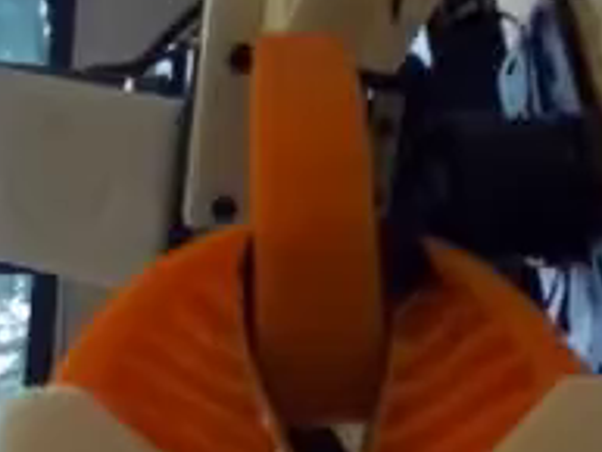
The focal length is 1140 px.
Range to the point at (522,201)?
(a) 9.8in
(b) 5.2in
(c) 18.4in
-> c
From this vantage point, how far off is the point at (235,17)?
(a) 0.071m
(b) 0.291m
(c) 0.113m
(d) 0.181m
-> b
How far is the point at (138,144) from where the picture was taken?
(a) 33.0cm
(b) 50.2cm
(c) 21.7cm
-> a
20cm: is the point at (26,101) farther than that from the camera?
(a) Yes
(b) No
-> a
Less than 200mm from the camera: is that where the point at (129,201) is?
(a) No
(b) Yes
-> a
